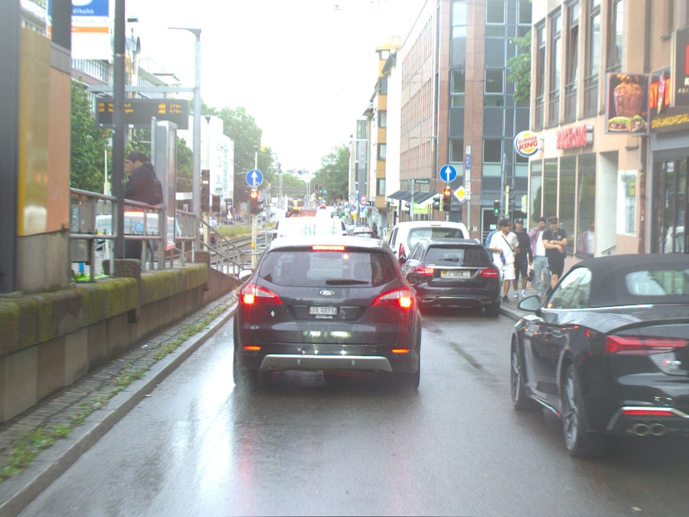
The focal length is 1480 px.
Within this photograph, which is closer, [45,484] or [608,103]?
[45,484]

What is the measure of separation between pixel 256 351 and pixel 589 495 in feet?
16.1

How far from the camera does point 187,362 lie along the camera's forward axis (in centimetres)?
1636

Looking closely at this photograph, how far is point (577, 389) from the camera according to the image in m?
9.27

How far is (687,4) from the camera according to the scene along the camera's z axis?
23.2 metres

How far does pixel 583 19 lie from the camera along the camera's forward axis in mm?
33902

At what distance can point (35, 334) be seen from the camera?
10452mm

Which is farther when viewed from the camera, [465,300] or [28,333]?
[465,300]

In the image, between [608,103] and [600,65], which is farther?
[600,65]

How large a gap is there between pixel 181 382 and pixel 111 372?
79cm

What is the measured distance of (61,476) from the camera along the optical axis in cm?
867

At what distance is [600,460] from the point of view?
9480mm

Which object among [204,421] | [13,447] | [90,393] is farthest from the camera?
[90,393]

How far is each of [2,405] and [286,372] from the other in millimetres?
3830

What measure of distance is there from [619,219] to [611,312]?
19.4 metres

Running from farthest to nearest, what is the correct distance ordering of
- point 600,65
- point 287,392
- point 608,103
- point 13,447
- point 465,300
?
1. point 600,65
2. point 608,103
3. point 465,300
4. point 287,392
5. point 13,447

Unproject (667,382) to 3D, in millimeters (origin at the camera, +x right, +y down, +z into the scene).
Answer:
(2025, 771, 9261)

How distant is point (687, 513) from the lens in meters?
8.85

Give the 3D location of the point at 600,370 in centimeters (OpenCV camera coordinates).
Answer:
(167, 72, 961)

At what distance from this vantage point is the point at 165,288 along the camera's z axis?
1831 cm

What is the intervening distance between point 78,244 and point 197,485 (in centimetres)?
465

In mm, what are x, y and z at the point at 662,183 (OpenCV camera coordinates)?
(5302, -1245, 24616)

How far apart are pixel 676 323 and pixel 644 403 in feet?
1.78
